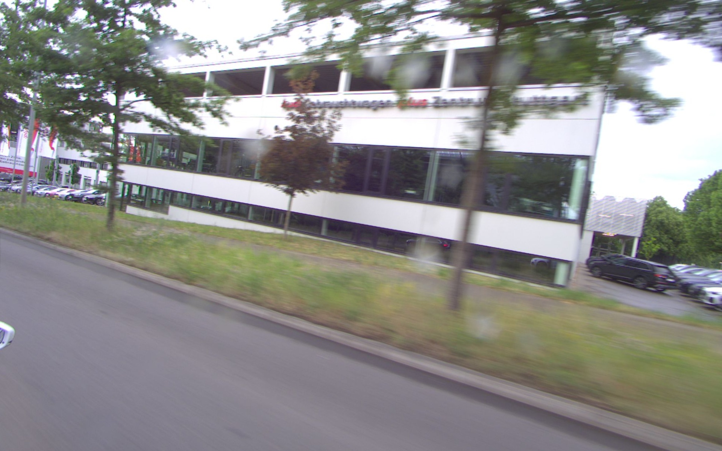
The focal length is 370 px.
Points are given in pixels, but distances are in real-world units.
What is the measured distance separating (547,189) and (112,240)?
78.4 ft

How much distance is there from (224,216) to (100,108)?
14.1m

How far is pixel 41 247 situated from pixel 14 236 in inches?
93.5

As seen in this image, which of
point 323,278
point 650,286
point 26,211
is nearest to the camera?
point 323,278

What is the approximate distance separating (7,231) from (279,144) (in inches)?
415

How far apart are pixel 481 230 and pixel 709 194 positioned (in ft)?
218

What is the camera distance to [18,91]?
17083mm

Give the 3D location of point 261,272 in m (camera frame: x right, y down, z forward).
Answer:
(-1.93, 0.68, 7.10)

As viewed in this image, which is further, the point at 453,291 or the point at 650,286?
the point at 650,286

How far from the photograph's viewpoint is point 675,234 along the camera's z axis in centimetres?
7600

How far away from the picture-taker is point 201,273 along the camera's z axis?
7595mm

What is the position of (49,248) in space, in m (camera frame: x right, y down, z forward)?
(-8.47, 0.33, 10.02)

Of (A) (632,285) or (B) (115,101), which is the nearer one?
(B) (115,101)

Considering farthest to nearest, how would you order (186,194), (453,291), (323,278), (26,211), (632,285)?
(186,194), (632,285), (26,211), (323,278), (453,291)

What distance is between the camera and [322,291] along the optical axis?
6321mm

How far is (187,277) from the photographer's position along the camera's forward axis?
731 cm

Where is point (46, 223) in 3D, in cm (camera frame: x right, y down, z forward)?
(-1067, -39, 1252)

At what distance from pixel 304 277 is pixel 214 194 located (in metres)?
21.1

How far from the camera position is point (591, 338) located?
476 cm

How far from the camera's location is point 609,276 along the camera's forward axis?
24467 mm

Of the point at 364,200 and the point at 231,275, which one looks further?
the point at 364,200

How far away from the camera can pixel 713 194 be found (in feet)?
183

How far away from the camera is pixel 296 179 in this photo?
16.4m
